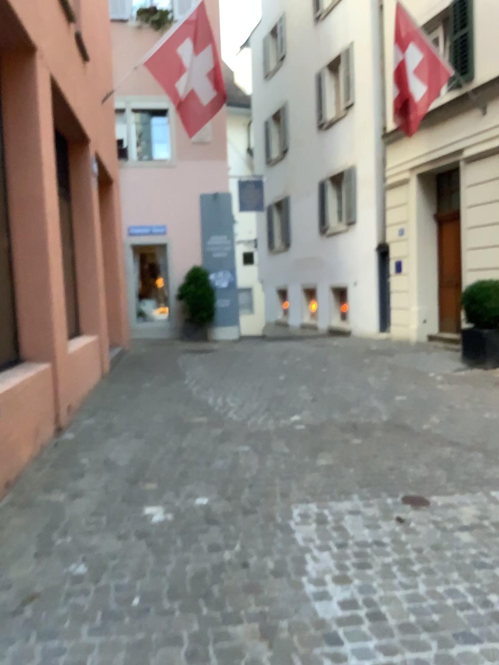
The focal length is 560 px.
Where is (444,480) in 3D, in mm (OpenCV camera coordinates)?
(1360, 1078, 3861)

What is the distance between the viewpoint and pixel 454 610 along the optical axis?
90.9 inches

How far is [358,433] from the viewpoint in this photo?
4.89 meters

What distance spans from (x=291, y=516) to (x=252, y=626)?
1.05 m

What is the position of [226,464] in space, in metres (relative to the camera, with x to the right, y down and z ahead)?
(-0.16, 1.00, 3.99)

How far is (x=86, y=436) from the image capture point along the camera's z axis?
180 inches

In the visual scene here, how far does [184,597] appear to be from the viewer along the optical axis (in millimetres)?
2314

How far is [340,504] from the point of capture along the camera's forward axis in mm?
3391

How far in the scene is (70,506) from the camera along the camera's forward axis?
3221 millimetres

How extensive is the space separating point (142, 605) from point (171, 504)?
1044mm

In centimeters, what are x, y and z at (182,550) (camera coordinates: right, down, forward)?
(-32, 110, 272)

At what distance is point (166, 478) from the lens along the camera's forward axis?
3.70m

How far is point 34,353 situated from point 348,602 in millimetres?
3163

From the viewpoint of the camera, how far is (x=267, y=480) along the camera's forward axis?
3725 millimetres

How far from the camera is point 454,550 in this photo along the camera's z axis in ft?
9.33
